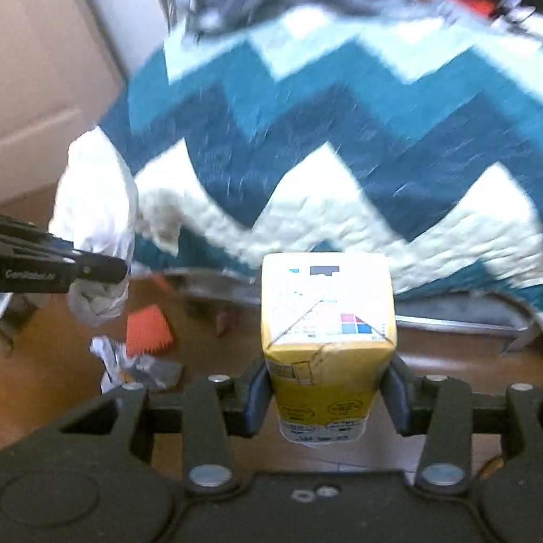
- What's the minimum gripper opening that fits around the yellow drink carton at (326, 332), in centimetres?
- 3.8 centimeters
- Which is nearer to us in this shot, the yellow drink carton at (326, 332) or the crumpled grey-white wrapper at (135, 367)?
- The yellow drink carton
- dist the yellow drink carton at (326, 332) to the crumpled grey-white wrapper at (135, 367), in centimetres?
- 62.9 centimeters
